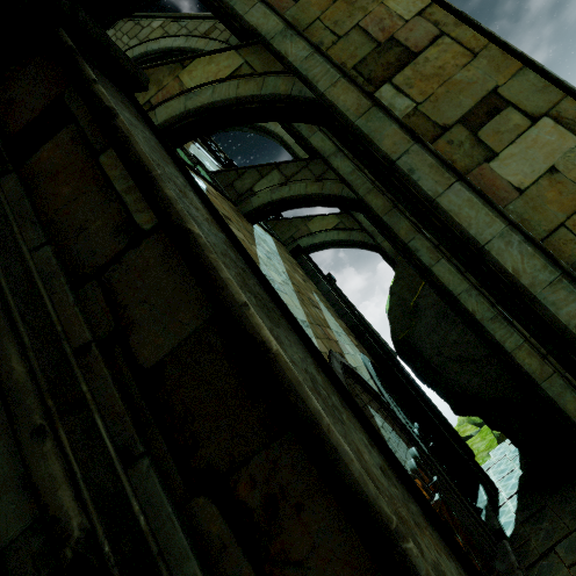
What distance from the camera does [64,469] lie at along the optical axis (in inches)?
49.1

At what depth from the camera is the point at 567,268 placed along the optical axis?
169 inches

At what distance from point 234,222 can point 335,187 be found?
315 centimetres

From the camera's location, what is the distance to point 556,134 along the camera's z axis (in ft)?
15.2

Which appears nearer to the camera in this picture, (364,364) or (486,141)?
(486,141)

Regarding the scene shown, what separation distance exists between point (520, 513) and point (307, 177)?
1054 cm

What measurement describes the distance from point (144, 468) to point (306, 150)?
425 inches

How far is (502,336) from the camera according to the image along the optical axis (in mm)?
8101

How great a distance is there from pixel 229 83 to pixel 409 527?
7301 millimetres

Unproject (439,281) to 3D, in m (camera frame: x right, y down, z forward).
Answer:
(3.73, -0.18, 8.80)

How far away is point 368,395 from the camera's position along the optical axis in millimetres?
8209

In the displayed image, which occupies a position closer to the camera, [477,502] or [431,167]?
[431,167]

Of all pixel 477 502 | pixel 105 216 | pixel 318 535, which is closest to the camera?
pixel 318 535

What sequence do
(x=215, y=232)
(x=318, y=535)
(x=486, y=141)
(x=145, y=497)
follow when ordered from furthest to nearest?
(x=486, y=141)
(x=215, y=232)
(x=145, y=497)
(x=318, y=535)

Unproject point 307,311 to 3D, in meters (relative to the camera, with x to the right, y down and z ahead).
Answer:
(0.49, 0.53, 8.81)

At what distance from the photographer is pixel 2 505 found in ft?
4.17

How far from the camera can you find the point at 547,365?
7727mm

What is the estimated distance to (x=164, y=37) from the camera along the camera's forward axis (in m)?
13.6

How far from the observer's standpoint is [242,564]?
1186 mm

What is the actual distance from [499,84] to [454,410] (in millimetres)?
8903

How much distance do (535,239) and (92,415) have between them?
5.04 meters

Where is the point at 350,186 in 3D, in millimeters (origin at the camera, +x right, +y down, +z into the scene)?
(1756, -2855, 10039)

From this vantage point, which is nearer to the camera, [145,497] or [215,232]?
[145,497]
